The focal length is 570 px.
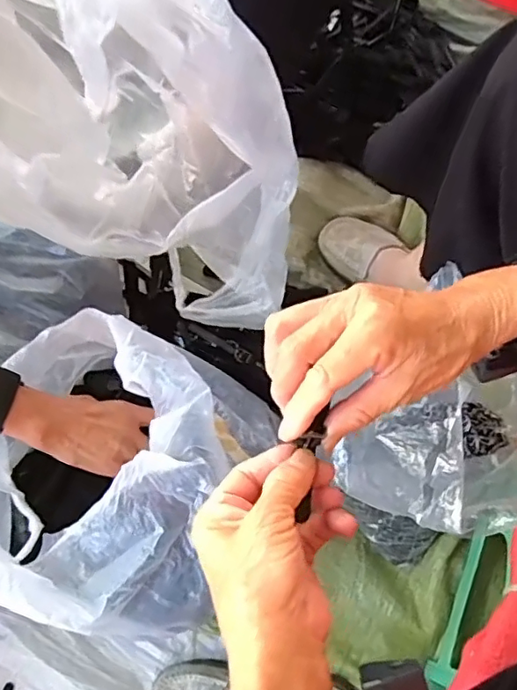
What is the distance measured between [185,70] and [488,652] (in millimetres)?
561

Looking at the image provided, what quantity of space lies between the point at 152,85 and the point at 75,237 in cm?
21.7

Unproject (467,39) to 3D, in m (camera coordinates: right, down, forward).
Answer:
(0.296, -0.419, 0.864)

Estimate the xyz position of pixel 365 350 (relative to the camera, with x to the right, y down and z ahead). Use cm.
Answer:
(5.1, 0.7, 27.4)

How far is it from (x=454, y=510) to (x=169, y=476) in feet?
0.752

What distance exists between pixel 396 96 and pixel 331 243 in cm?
22.3

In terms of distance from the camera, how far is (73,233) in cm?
57.7

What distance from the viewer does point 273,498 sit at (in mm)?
269

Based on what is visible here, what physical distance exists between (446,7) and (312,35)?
22.4cm

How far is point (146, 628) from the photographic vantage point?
1.592 feet

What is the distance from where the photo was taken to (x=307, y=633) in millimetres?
244

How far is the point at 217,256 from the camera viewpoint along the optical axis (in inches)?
25.49

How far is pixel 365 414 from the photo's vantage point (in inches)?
11.60

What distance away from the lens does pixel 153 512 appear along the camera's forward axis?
1.550 ft

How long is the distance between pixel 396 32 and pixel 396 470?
0.638m

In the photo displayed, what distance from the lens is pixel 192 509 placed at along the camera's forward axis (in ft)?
1.579

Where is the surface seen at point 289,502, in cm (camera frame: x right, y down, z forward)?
(1.5, 8.1, 27.1)

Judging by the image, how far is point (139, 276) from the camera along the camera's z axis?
2.513 ft
